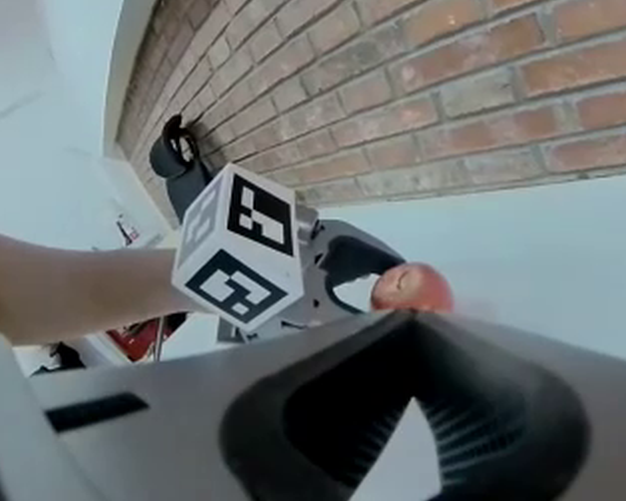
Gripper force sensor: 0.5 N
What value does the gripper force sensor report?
0.5 N
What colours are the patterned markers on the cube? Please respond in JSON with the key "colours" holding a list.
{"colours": ["black", "white"]}
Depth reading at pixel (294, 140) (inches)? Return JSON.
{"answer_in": 25.8}
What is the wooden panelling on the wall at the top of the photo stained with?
The wall at the top of the photo is not wooden panelling; it has a brick surface.
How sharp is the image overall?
Somewhat soft and blurry
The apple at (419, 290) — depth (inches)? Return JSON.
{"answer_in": 10.1}
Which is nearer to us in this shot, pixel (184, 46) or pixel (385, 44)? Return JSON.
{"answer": "pixel (385, 44)"}
